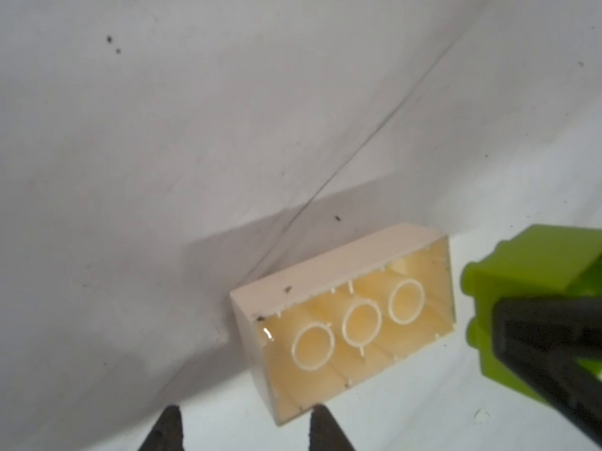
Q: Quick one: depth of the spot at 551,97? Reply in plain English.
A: The camera sees the spot at 551,97 at a depth of 15.4 cm.
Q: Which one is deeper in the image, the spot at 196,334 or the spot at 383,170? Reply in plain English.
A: Of the spot at 383,170 and the spot at 196,334, the more remote from the camera is the spot at 383,170.
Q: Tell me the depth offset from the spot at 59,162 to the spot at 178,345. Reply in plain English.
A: In this image, the spot at 178,345 is behind the spot at 59,162 by roughly 2.1 cm.
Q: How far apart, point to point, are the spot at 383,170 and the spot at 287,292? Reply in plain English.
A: distance from the spot at 383,170 to the spot at 287,292 is roughly 5.4 cm
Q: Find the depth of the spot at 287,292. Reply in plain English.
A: Along the camera's viewing axis, the spot at 287,292 is 9.3 cm out.
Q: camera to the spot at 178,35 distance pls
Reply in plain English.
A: The spot at 178,35 is at a depth of 8.5 cm.
